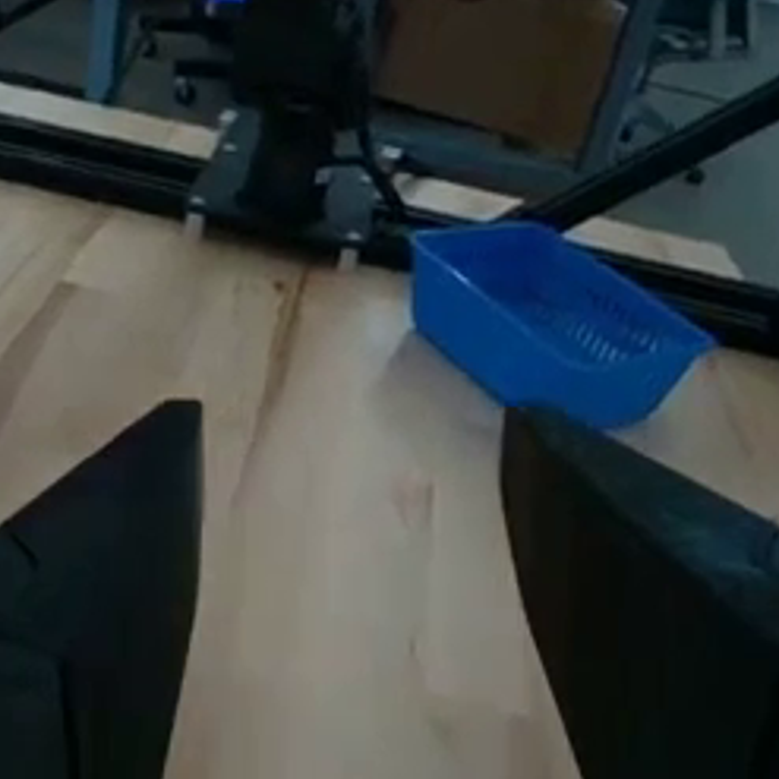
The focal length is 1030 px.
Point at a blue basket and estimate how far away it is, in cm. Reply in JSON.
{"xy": [528, 342], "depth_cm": 56.4}
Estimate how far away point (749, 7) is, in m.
3.544
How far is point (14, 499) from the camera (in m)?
0.455
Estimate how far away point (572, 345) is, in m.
0.644
